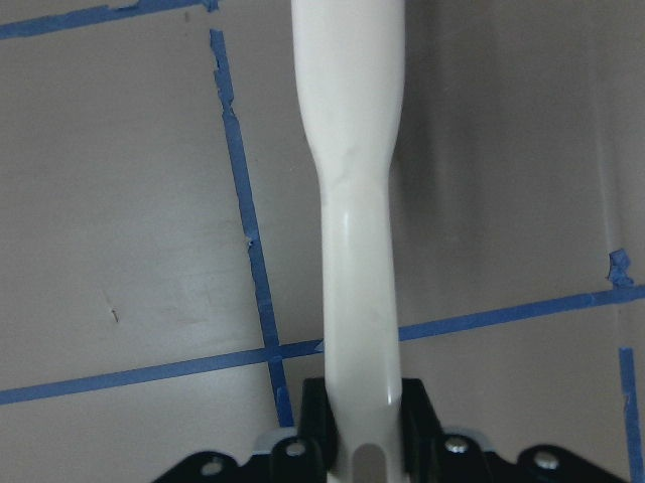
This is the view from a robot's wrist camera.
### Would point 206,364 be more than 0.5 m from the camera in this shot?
No.

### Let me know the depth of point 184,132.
The z-distance from the camera to point 184,132 is 0.307 m.

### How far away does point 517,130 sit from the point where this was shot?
Along the camera's viewing axis, point 517,130 is 0.306 m out.

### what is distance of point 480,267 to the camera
The depth of point 480,267 is 0.316 m.

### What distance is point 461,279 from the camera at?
Along the camera's viewing axis, point 461,279 is 0.317 m out.

